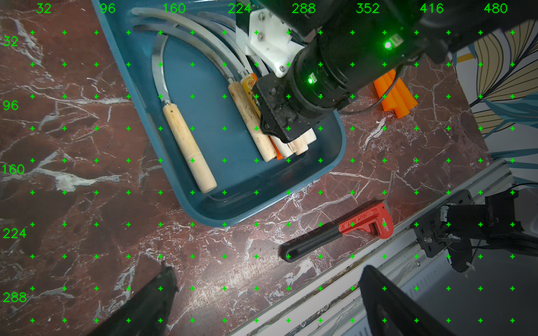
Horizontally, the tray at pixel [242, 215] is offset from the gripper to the left.
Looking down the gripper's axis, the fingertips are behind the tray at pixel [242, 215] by 110 millimetres.
